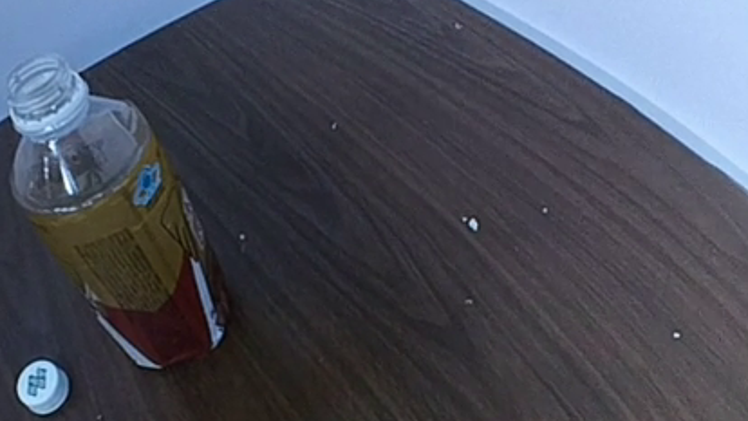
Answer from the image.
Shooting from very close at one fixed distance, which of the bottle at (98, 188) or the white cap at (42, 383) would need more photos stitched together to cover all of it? The bottle.
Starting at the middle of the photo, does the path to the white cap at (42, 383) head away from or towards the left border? Towards.
